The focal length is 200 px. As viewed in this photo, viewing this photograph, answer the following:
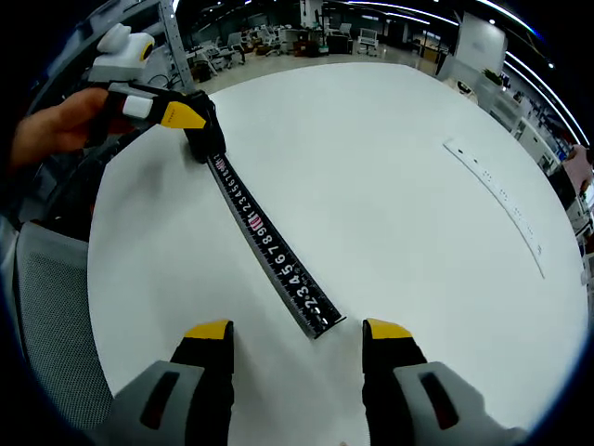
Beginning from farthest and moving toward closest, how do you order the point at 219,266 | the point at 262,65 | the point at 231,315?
the point at 262,65 > the point at 219,266 > the point at 231,315

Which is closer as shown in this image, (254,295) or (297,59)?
(254,295)

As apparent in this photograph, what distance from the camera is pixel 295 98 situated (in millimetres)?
317

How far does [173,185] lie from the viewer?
0.218 meters

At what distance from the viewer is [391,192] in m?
0.192

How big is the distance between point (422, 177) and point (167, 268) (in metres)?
0.303

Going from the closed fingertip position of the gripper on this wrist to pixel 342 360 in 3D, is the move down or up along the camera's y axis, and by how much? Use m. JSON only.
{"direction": "down", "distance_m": 0.034}

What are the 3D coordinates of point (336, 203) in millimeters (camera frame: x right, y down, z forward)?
(34, -26, 188)

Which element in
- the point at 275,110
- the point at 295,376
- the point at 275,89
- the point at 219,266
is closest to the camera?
the point at 295,376

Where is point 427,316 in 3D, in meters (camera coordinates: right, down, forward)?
(0.106, 0.073, 0.128)

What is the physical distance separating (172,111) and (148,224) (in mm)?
135

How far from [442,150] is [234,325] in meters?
0.354

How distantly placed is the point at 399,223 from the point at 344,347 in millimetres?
122

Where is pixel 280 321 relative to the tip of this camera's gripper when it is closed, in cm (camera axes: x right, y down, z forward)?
(-1.9, 0.7, 1.1)

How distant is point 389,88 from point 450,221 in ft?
1.316

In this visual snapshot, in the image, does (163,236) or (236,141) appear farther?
(236,141)

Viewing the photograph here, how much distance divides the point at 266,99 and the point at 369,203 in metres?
0.300

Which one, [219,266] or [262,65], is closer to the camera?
[219,266]

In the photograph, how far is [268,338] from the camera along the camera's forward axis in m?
0.130

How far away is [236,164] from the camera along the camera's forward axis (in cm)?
22.4

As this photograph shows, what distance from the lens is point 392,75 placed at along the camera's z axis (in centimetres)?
44.3

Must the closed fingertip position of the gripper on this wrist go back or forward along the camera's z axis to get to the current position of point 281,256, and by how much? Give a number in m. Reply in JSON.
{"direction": "forward", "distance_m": 0.027}

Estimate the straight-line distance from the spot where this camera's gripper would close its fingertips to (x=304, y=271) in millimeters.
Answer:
36

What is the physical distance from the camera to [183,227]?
0.183 metres

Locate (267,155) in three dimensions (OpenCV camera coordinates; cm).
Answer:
(-4.1, -9.1, 22.9)

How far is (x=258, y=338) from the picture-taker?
0.427 ft

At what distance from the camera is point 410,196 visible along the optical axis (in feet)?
0.620
